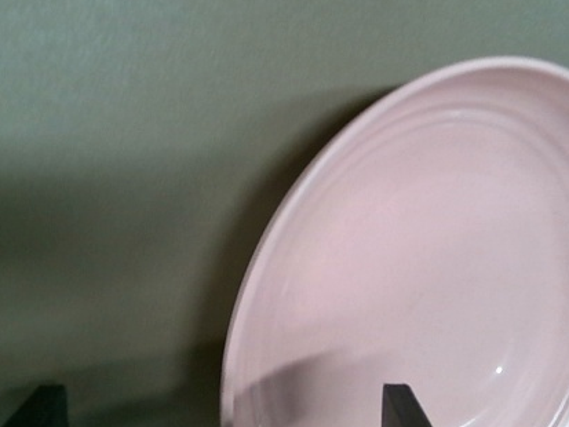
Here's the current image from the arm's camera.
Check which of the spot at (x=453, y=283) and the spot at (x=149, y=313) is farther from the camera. the spot at (x=453, y=283)
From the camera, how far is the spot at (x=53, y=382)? about 14.6 centimeters
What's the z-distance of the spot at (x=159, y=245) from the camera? about 15.3 centimeters
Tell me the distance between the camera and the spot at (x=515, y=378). about 22.8 centimeters
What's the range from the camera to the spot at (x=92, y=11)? about 13.4 centimeters
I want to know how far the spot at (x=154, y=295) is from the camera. about 15.5 centimeters
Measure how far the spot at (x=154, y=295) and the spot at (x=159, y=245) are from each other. about 1.5 centimeters
